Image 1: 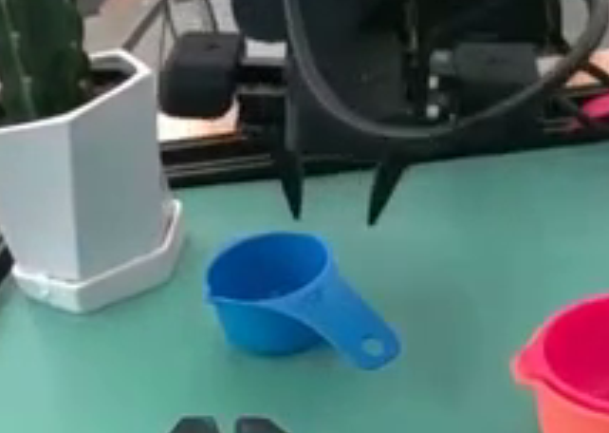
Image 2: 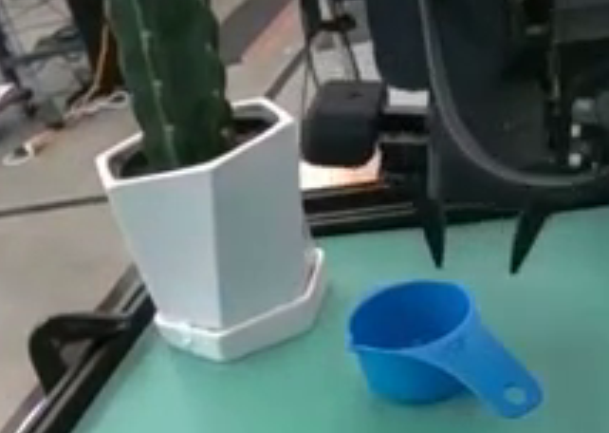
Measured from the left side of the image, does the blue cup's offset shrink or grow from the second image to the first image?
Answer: Shrink
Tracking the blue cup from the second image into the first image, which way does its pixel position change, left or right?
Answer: Left
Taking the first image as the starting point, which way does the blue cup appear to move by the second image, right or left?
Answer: Right
